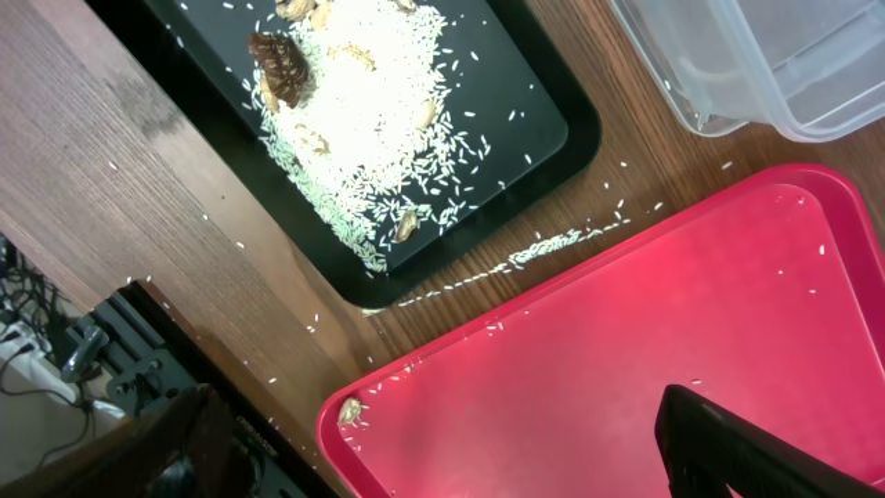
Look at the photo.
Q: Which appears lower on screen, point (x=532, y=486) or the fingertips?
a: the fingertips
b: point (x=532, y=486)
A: b
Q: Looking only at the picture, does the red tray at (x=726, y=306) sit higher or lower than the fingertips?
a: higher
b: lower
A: a
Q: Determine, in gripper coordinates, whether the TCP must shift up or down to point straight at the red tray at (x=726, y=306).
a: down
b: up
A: a
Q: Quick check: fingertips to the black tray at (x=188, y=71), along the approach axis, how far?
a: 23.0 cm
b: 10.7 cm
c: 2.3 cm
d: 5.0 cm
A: a
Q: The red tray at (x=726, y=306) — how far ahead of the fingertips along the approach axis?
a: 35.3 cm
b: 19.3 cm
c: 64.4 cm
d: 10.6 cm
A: b
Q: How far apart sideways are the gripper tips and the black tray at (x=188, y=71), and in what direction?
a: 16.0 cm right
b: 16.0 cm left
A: b
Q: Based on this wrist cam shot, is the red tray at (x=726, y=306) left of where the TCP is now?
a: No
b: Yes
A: a
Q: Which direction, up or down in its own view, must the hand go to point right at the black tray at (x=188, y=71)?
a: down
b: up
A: b
